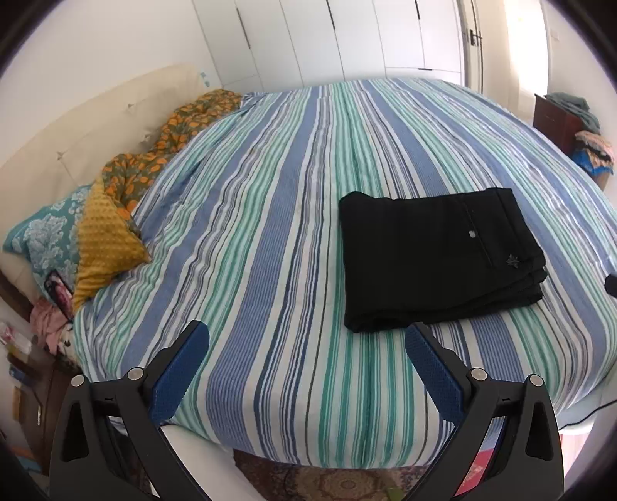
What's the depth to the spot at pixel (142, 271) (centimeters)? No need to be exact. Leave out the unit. 44
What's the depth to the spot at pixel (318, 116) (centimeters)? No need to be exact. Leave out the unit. 83
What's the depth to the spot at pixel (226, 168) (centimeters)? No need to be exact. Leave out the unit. 65
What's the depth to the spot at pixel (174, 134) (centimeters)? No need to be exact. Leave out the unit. 84
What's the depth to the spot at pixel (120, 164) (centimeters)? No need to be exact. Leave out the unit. 56
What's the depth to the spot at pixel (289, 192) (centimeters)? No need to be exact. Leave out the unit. 50
